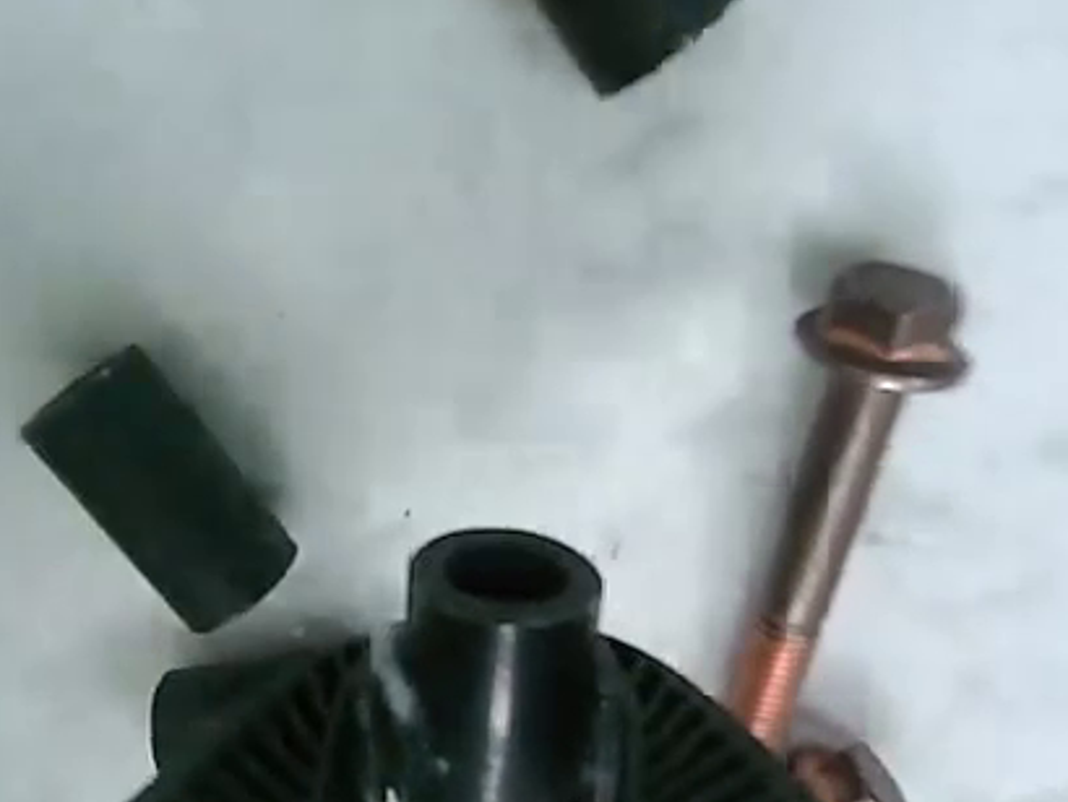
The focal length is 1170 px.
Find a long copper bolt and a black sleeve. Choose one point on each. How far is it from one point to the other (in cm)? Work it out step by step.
Long copper bolt: at (834, 490), depth ~ 14.6 cm
Black sleeve: at (496, 774), depth ~ 11.9 cm
Offset in the image plane ~ 5.0 cm
Depth offset = 14.6 - 11.9 = 2.7 cm
Distance = sqrt(offset in the image plane**2 + depth offset**2) = sqrt(5.0**2 + 2.7**2) = 5.7 cm
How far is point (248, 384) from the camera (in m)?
0.150
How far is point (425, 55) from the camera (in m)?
0.131
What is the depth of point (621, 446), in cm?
15.3
